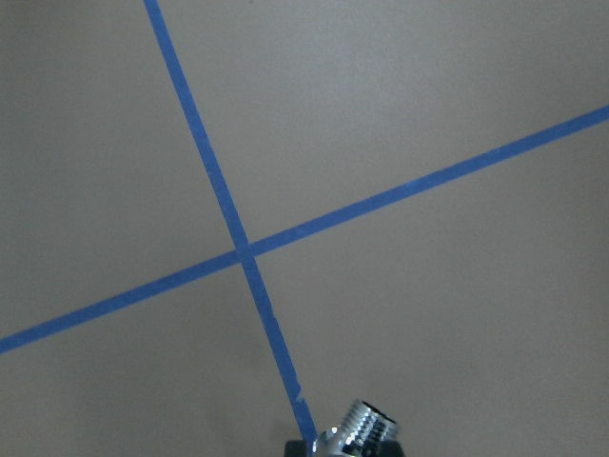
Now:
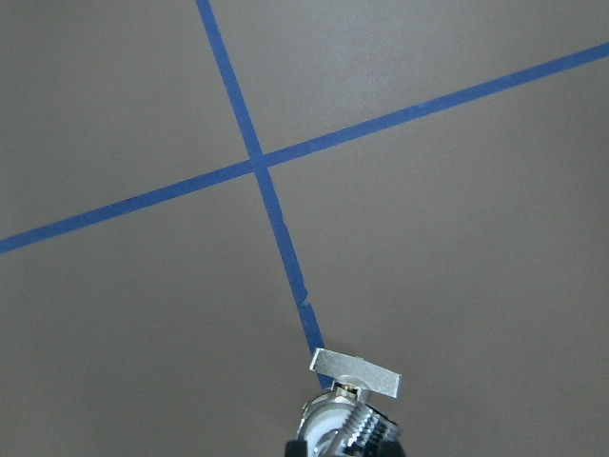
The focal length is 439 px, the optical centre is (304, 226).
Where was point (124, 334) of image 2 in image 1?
[117, 440]
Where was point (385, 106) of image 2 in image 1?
[373, 186]
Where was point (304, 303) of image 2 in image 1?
[297, 399]
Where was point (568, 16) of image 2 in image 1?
[559, 79]
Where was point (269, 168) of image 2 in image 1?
[256, 258]
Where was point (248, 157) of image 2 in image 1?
[234, 247]
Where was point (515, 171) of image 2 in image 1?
[508, 252]
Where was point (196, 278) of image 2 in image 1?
[187, 378]
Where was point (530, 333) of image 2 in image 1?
[527, 423]
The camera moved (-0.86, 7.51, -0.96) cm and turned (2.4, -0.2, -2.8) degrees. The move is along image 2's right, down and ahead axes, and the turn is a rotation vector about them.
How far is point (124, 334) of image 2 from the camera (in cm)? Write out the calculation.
Same point in image 1: (117, 440)
Lens distortion: small
With the camera's turn undone = (117, 440) rotated by (-2.4, 0.2, 2.8) degrees = (104, 453)
Disparity in y = 453 - 334 = 119 px
Pixels from centre = 453 - 226 = 227 px
Depth = (focal length * move down - pixels from centre * move ahead) / disparity = (439 * 7.51 - 227 * (-0.96)) / 119 = (3296.89 - (-217.92)) / 119 = 3514.81 / 119 = 29.5 cm
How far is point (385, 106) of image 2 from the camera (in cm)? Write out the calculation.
Same point in image 1: (373, 186)
Lens distortion: small
With the camera's turn undone = (373, 186) rotated by (-2.4, 0.2, 2.8) degrees = (376, 208)
Disparity in y = 208 - 106 = 102 px
Pixels from centre = 208 - 226 = -18 px
Depth = (focal length * move down - pixels from centre * move ahead) / disparity = (439 * 7.51 - (-18) * (-0.96)) / 102 = (3296.89 - 17.28) / 102 = 3279.61 / 102 = 32.2 cm
